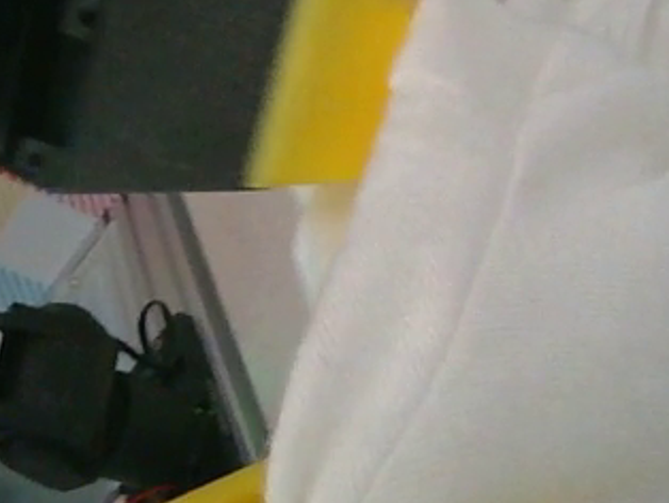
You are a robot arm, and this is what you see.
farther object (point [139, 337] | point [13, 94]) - Point [139, 337]
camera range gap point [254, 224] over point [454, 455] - 20.1 inches
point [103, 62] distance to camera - 5.0 inches
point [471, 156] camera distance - 3.4 inches
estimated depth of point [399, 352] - 3.0 inches
